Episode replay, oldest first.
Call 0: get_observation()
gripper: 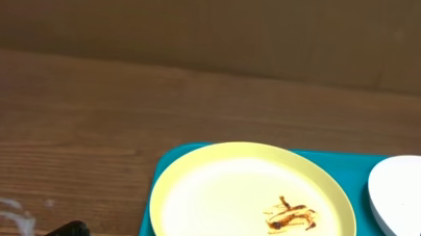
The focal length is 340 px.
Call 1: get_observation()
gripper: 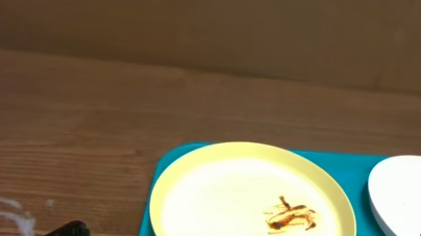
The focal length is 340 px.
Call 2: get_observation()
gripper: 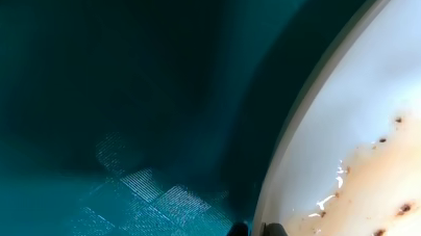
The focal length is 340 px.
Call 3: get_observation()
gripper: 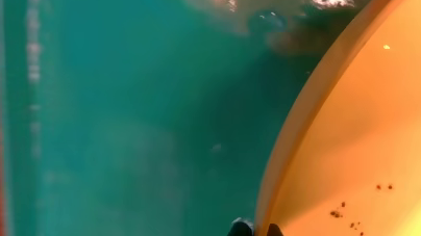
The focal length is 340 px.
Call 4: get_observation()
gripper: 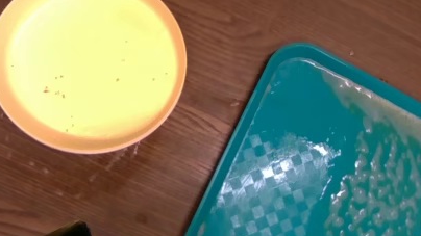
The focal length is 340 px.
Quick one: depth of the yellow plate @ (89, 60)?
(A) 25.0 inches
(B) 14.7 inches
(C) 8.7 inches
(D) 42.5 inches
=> B
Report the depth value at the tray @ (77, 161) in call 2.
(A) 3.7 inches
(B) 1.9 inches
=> A
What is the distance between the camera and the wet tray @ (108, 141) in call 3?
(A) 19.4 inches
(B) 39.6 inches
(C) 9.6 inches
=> C
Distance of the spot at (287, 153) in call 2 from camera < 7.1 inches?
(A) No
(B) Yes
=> B
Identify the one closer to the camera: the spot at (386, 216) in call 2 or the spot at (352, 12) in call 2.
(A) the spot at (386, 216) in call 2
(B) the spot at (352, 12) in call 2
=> B
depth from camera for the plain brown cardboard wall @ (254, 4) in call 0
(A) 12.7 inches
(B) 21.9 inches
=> B
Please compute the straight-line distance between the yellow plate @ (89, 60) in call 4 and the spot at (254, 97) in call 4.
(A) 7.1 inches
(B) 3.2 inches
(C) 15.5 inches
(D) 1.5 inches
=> A
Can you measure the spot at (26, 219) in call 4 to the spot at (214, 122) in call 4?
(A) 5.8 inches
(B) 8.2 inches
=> B
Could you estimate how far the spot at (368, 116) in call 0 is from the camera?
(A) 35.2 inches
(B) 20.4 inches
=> B
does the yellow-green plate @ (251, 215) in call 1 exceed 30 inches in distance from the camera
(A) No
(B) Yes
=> A
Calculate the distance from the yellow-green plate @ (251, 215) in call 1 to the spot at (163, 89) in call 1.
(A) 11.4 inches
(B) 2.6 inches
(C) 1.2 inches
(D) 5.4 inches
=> A
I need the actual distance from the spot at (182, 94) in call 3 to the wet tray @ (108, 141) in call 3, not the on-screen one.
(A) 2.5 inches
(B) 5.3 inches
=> A
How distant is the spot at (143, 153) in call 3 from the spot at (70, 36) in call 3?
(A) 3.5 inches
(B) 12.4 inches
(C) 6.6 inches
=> A
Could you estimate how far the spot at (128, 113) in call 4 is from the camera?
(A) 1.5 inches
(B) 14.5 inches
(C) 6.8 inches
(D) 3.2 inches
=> B
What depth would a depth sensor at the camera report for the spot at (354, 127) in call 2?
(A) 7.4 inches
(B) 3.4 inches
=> B
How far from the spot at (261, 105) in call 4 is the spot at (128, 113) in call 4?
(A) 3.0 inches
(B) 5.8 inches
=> B
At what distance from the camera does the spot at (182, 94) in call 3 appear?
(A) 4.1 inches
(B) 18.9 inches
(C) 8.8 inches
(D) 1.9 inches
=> C
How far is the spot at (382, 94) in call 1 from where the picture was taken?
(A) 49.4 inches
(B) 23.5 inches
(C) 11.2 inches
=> B
